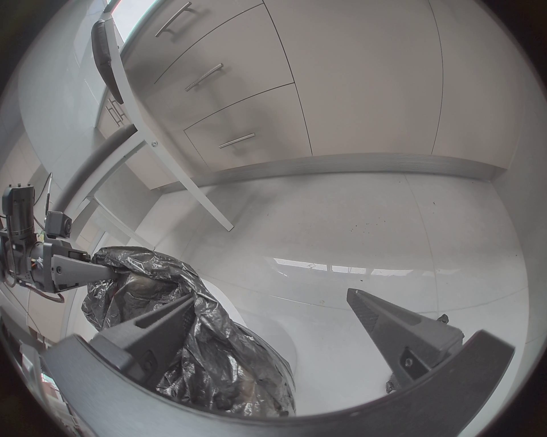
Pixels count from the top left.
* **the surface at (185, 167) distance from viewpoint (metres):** 0.654
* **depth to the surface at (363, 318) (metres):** 0.068
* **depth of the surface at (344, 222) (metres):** 0.389
